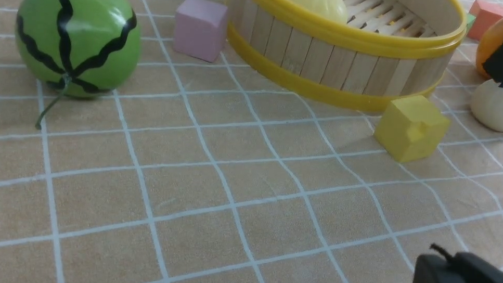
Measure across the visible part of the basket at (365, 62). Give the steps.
Real span ~ 18.6 cm
Edge pixels: (231, 44), (458, 44)
Span in the image = 458 - 231 = 227 px
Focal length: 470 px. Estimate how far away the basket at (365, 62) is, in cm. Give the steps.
Depth = focal length * real span / span in the image = 470 * 18.6 / 227 = 38.5 cm
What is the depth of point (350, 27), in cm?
34.1
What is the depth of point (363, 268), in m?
0.266
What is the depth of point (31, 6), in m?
0.266
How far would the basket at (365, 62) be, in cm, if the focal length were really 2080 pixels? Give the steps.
Depth = focal length * real span / span in the image = 2080 * 18.6 / 227 = 170.4 cm
